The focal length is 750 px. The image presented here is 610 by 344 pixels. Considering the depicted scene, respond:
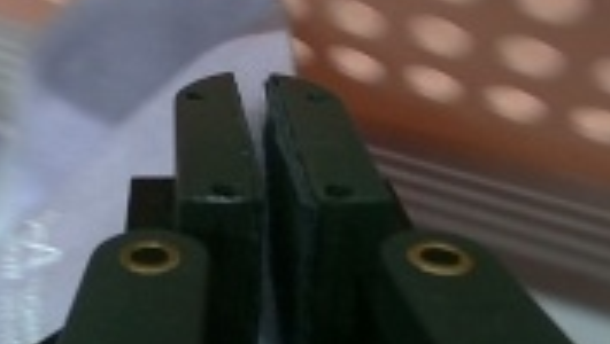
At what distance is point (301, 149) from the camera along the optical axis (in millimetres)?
87

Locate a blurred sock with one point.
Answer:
(115, 73)

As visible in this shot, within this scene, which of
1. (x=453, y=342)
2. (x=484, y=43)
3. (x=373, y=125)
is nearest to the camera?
(x=453, y=342)

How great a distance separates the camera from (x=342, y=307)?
0.267 ft

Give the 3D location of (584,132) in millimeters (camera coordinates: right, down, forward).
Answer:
(49, -8, 144)

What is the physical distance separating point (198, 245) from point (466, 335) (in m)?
0.026

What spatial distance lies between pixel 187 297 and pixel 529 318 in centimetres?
2.9

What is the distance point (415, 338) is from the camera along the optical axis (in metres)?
0.067

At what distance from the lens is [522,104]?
0.470 ft

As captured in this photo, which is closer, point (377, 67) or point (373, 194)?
point (373, 194)

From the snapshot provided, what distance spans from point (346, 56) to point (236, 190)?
75 millimetres

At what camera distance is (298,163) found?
85 millimetres

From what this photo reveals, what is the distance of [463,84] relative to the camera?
0.471ft

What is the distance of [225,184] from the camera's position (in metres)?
0.079

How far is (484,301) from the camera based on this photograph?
0.226 ft

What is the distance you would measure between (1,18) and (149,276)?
0.483 feet

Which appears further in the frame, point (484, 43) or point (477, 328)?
point (484, 43)

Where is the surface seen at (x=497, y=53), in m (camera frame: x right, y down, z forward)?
(0.032, -0.020, 0.132)
